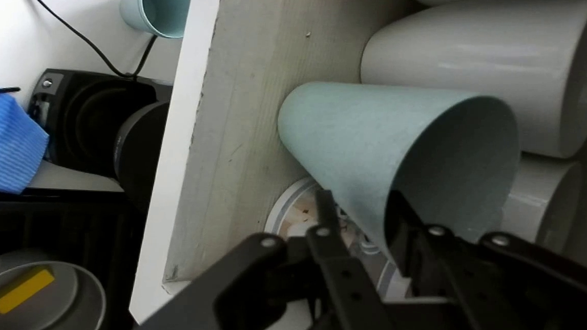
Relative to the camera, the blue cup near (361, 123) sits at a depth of 17.2 cm.
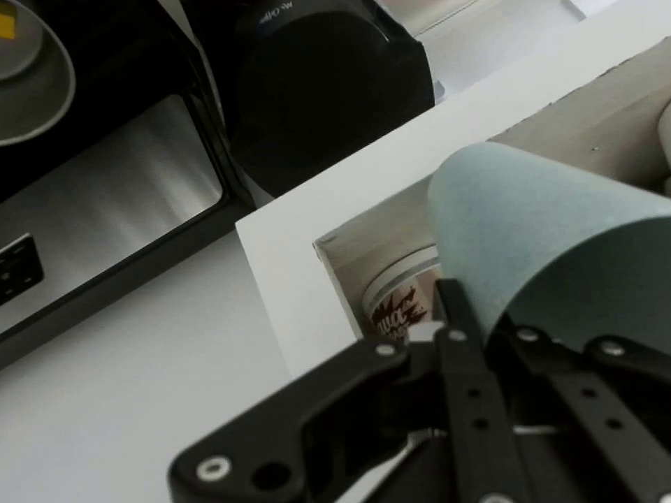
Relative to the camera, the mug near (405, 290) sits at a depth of 32.8 cm.
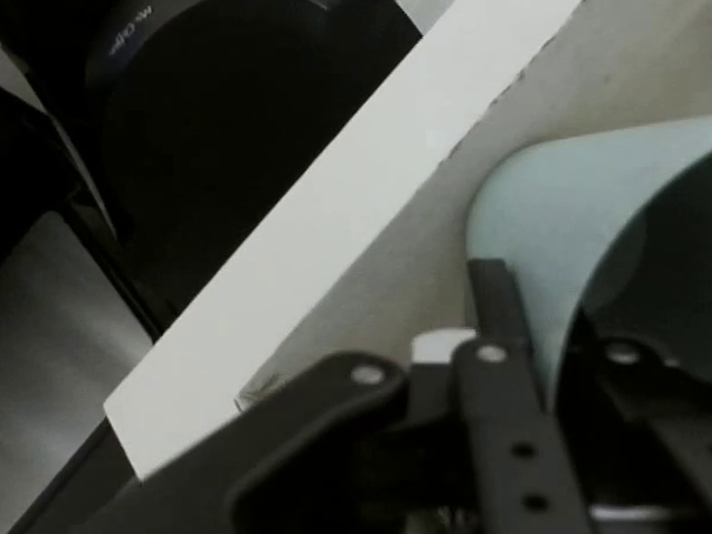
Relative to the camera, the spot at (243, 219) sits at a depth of 47.6 cm.
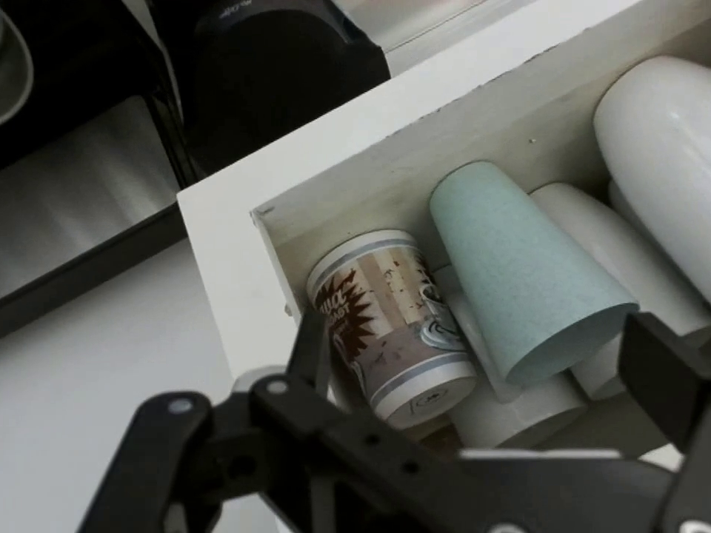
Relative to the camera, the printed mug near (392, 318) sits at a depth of 33.7 cm.
